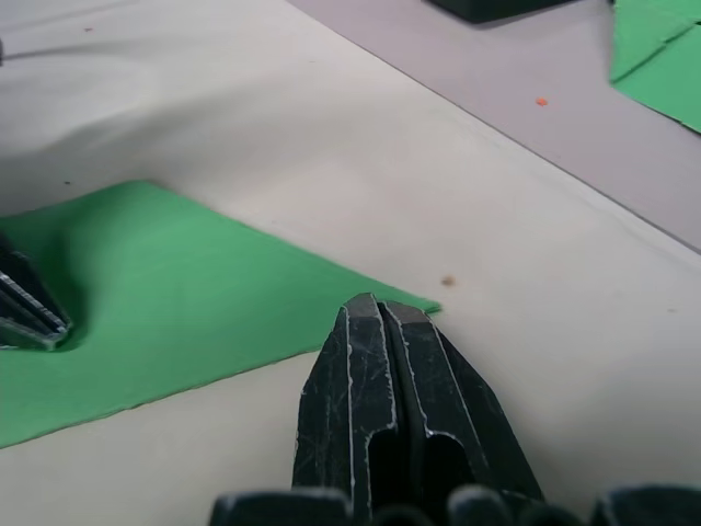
Operator: what is distance of the spot at (20, 439) to the camera
A rough figure will do.
Robot: roughly 9 centimeters
Operator: distance from the spot at (497, 292) to the spot at (345, 210)? A rough figure will do.
Robot: roughly 5 centimeters
Operator: Which of these two is further from the camera: the spot at (122, 183), the spot at (466, 32)?
Robot: the spot at (466, 32)
Operator: Now determine: the spot at (345, 210) or the spot at (497, 292), which is farther from the camera?
Robot: the spot at (345, 210)
Operator: i need the depth for the spot at (368, 36)
A rough figure will do.
Robot: roughly 22 centimeters
Operator: In this picture, how far from the camera is the spot at (91, 254)? A rough figure will do.
Robot: roughly 12 centimeters
